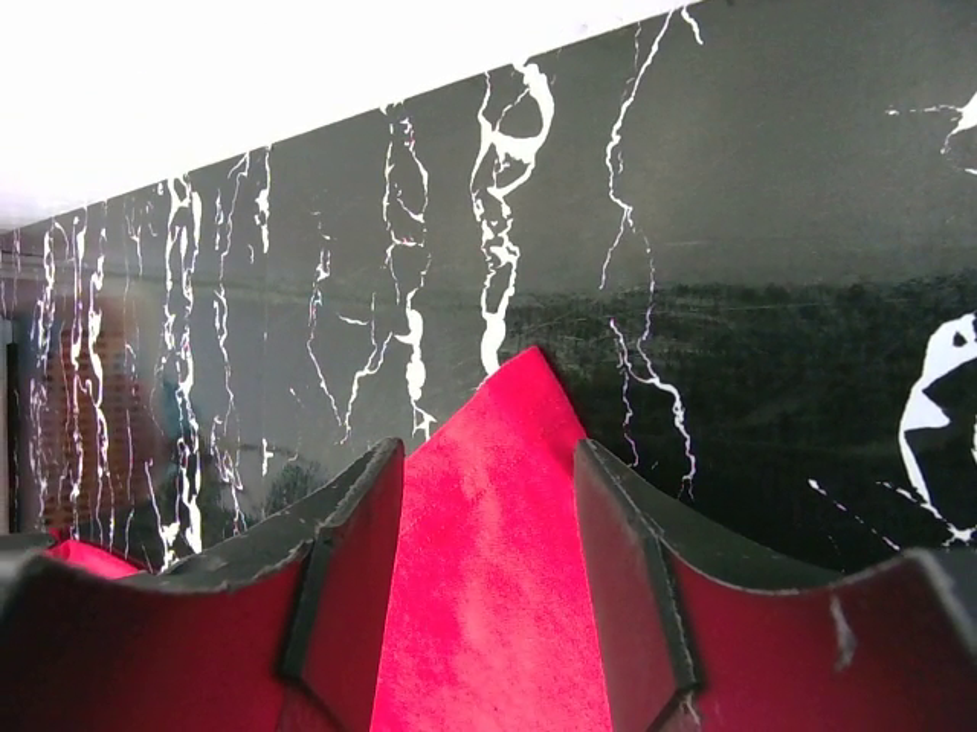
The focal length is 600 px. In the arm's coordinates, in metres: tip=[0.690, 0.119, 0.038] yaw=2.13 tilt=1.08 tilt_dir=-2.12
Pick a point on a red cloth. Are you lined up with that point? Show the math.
Red cloth: at (490, 641)
Going straight down, the gripper lands at: (527, 445)
Gap right in the image ≈ -0.016 m
Gap up in the image ≈ -0.058 m
Image right, in the arm's axes = (cos(yaw), sin(yaw)) = (cos(2.13), sin(2.13)) = (-0.531, 0.848)
Image up, in the arm's axes = (-sin(yaw), cos(yaw)) = (-0.848, -0.531)
Move = gap right · image right + gap up · image up = -0.016 · (-0.531, 0.848) + (-0.058) · (-0.848, -0.531) = (0.058, 0.017) m
Target = tip + move = (0.690, 0.119) + (0.058, 0.017) = (0.748, 0.136) m
Length of the move = √(0.058² + 0.017²) = 0.060 m
Lined up (within 0.02 m)? 0.060 ≥ 0.02, so no
